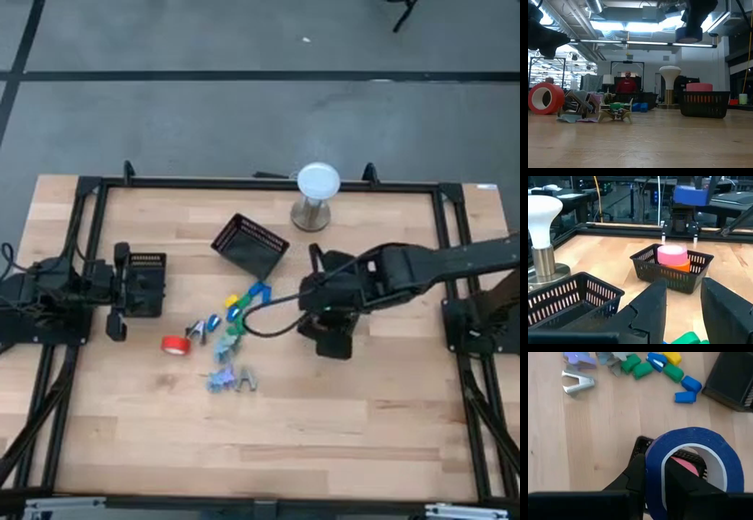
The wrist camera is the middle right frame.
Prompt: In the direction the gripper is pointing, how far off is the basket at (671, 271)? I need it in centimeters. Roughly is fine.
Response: 30 cm

